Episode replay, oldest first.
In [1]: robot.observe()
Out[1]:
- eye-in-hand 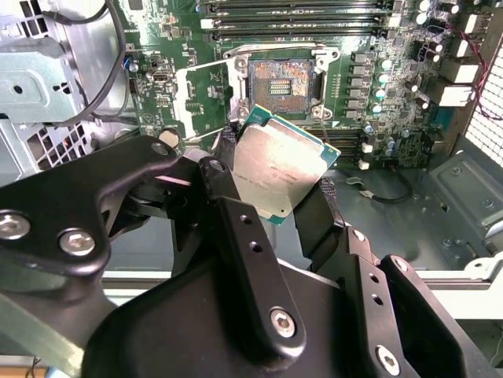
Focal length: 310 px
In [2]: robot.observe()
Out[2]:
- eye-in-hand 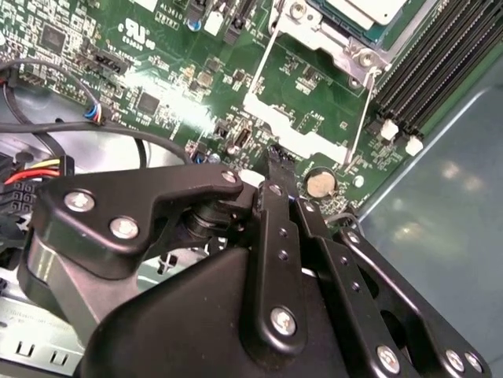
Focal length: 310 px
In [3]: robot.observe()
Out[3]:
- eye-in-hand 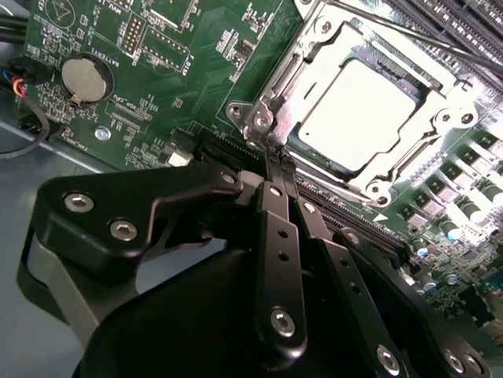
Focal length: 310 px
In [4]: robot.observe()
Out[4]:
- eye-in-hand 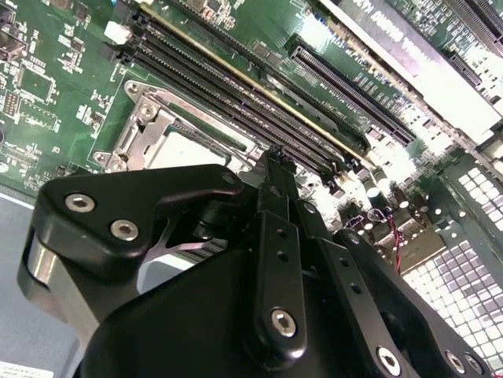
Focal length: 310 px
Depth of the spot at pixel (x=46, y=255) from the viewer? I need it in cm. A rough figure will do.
About 7 cm from the camera.
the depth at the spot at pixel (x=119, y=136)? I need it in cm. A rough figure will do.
The depth is 19 cm.
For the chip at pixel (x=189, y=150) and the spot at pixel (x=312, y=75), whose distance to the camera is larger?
I think the chip at pixel (x=189, y=150).
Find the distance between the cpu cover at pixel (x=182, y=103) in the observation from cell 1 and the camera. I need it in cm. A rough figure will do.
25 cm, roughly.
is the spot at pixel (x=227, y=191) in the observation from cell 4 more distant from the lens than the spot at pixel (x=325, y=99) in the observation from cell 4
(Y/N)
N
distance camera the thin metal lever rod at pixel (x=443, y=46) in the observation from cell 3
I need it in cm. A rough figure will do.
The thin metal lever rod at pixel (x=443, y=46) in the observation from cell 3 sits about 13 cm away.
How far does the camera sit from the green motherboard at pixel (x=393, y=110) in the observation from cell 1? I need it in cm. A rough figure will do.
That's 30 cm.
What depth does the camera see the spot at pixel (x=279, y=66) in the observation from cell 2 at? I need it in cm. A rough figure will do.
I'd estimate 18 cm.
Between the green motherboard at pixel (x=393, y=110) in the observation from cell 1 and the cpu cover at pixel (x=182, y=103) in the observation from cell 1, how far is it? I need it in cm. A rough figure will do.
It's about 20 cm.
